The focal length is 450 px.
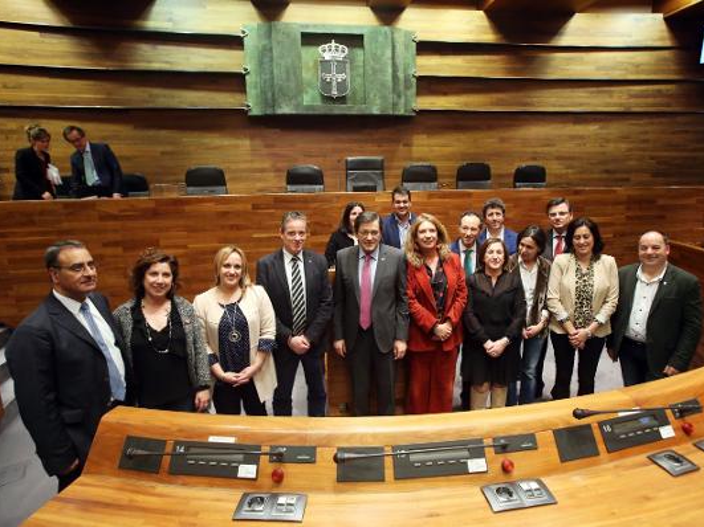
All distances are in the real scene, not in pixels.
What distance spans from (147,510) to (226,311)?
1021mm

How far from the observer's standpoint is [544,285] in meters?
2.49

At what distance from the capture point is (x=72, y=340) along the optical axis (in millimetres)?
1645

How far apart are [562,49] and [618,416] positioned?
6343mm

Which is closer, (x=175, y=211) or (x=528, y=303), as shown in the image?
(x=528, y=303)

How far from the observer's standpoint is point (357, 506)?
1.17 m

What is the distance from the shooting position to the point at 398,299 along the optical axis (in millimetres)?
2368

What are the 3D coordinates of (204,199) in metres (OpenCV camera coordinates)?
(-1.26, -0.55, 3.92)

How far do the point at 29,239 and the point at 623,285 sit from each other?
420cm

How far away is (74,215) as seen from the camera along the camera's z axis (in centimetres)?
371

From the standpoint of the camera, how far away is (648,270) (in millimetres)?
2297

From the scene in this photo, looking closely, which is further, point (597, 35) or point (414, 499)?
point (597, 35)

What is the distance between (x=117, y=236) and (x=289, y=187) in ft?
5.34

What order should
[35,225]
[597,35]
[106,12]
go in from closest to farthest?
[35,225] < [106,12] < [597,35]

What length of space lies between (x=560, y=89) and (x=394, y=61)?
2469 millimetres

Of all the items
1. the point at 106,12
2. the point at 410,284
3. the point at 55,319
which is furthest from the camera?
the point at 106,12

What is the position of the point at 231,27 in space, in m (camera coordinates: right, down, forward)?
(-1.46, -2.88, 5.55)

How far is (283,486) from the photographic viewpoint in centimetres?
125

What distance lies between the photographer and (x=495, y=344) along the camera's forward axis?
2.40 meters

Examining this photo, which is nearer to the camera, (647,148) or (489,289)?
(489,289)

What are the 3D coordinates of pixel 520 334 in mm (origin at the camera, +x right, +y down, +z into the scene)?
(920, 387, 2430)

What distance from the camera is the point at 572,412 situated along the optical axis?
136cm

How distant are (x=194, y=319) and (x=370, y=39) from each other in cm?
493
